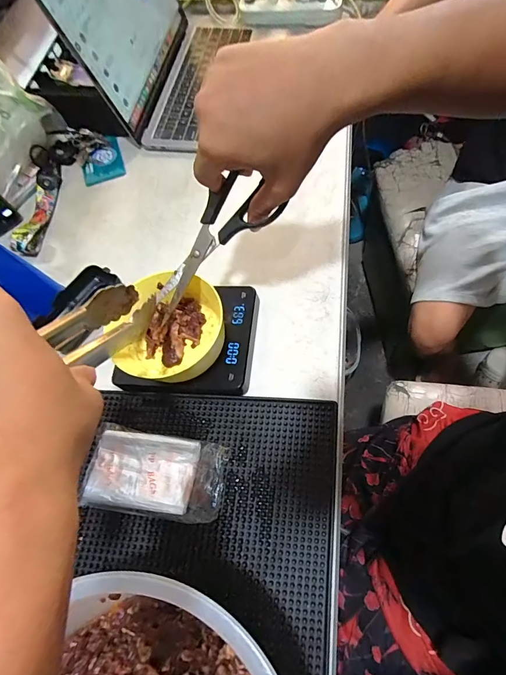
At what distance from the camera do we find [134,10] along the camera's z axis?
59.1 cm

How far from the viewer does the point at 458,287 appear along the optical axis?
0.614m

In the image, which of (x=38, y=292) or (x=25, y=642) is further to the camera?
(x=38, y=292)

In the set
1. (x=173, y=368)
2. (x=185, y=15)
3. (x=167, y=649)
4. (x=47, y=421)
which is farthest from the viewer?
(x=185, y=15)

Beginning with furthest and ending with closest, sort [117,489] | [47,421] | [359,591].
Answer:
[359,591]
[117,489]
[47,421]

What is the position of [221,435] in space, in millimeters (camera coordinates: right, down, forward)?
(-28, 105, 356)

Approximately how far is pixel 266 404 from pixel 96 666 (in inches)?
9.47

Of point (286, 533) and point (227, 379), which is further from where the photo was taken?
point (227, 379)

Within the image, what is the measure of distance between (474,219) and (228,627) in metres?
0.737

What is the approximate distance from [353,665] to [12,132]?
2.654ft

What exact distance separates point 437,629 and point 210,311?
1.496 feet

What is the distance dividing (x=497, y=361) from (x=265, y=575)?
1.047 meters

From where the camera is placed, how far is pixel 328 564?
28.0 centimetres

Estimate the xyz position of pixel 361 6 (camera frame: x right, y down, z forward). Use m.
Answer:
(0.202, -0.578, 0.653)

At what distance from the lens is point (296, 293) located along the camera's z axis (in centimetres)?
42.0

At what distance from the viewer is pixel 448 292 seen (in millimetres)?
617

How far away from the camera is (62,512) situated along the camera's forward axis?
119 millimetres

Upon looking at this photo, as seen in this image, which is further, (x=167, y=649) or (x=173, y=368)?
(x=173, y=368)

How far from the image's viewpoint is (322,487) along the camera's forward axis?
12.24 inches

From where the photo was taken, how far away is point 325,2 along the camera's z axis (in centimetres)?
63.8

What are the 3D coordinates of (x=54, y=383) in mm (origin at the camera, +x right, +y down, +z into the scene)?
(-78, 21, 152)

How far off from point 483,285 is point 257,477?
1.918 ft

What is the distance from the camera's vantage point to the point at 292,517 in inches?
11.99
